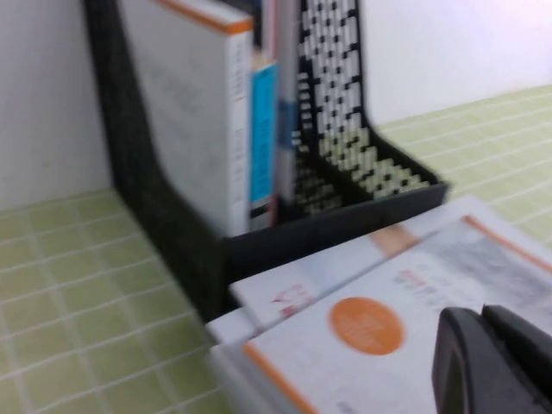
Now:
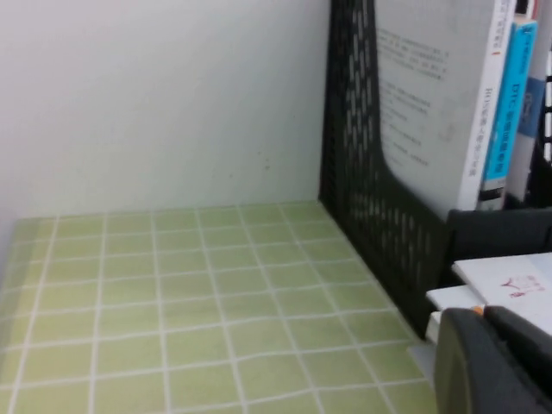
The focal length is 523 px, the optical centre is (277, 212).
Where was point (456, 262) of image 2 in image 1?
[234, 282]
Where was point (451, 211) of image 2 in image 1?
[222, 238]
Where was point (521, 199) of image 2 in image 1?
[290, 200]
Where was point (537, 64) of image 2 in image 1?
[285, 87]
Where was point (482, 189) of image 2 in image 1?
[250, 208]
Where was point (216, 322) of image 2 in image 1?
[5, 373]
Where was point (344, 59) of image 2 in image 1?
[106, 54]
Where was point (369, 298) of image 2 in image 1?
[168, 304]
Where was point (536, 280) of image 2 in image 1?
[302, 288]
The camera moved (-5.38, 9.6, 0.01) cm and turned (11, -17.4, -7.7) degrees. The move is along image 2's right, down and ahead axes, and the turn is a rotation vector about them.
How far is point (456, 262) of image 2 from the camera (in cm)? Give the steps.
Same point in image 1: (234, 282)
Lens distortion: small
With the camera's turn undone = (234, 282) rotated by (-11, 17.4, 7.7) degrees = (380, 395)
Shift in y = 395 - 262 = 133 px
Pixels from centre = 395 - 212 = 183 px
Depth = (focal length * move down - pixels from centre * move ahead) / shift = (523 * 9.6 - 183 * 0.01) / 133 = (5020.8 - 1.83) / 133 = 5018.97 / 133 = 37.7 cm
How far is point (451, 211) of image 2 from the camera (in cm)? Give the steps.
Same point in image 1: (222, 238)
Lens distortion: small
With the camera's turn undone = (222, 238) rotated by (-11, 17.4, 7.7) degrees = (373, 345)
Shift in y = 345 - 211 = 134 px
Pixels from centre = 345 - 212 = 133 px
Depth = (focal length * move down - pixels from centre * move ahead) / shift = (523 * 9.6 - 133 * 0.01) / 134 = (5020.8 - 1.33) / 134 = 5019.47 / 134 = 37.5 cm
